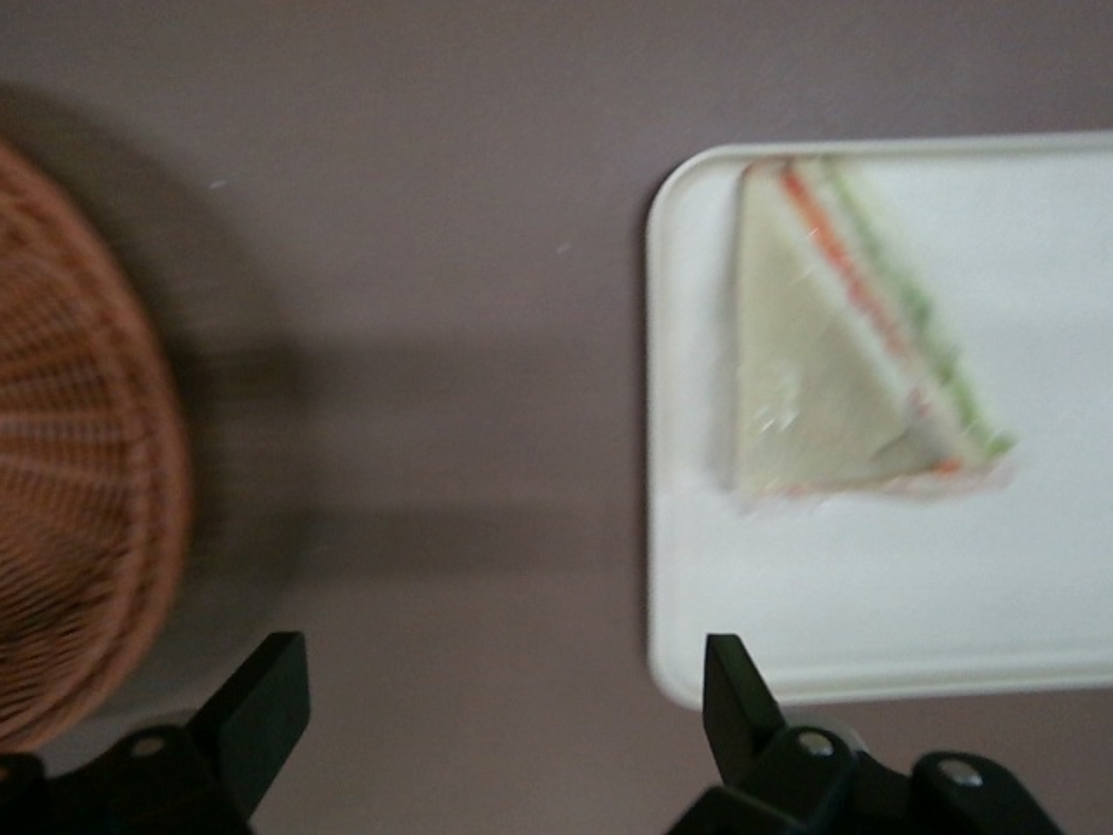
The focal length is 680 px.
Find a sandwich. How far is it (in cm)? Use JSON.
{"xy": [853, 348], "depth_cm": 30.9}
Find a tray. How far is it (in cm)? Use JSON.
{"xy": [868, 594], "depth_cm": 33.9}
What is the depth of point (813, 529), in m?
0.329
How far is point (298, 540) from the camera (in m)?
0.321
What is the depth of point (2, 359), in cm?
28.0
